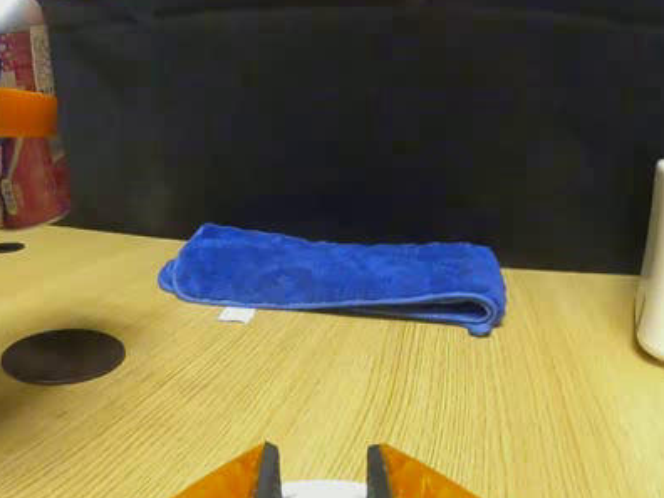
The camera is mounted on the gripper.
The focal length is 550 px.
> Identify the one closer to the camera: the blue cloth at 339,275 or point 153,141. Answer in a sentence.
The blue cloth at 339,275 sits closer.
> If I'm looking through this camera, how far away is point 562,321? Tell me briefly.
44.5 centimetres.
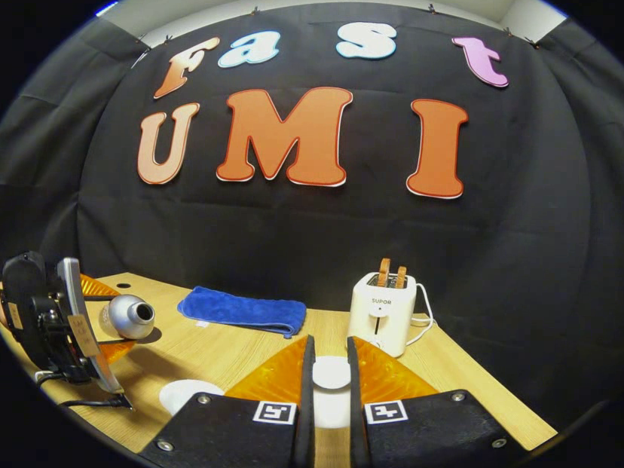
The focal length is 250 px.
> Identify the one closer to the camera: point 414,141 or point 224,262. Answer in a sentence.
Point 414,141 sits closer.
> If I'm looking through this camera, how far away is point 190,260? Tell me briefly.
70.8 centimetres.
